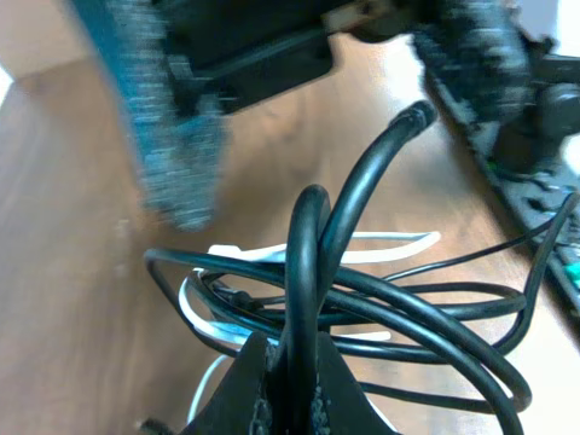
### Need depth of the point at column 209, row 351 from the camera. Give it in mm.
Around 385 millimeters.

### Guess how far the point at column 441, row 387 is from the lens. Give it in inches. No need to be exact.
Roughly 13 inches.

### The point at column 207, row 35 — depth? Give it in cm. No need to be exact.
Somewhere near 14 centimeters.

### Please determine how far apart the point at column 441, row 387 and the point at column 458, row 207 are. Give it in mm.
They're about 186 millimeters apart.

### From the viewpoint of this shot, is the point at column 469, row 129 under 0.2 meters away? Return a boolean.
false

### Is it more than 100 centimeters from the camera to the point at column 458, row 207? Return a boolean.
false

